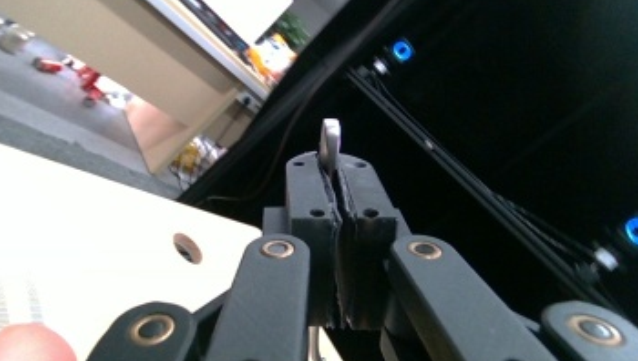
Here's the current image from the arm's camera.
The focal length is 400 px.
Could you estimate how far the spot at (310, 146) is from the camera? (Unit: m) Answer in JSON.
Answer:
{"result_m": 1.634}
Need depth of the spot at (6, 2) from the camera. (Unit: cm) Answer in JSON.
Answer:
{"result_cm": 121.2}
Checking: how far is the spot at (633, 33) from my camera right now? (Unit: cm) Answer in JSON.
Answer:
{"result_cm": 114.8}
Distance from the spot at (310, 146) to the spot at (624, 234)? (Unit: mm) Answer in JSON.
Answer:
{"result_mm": 1032}
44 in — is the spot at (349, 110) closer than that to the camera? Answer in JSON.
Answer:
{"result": false}
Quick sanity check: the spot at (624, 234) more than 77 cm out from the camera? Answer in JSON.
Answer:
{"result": true}
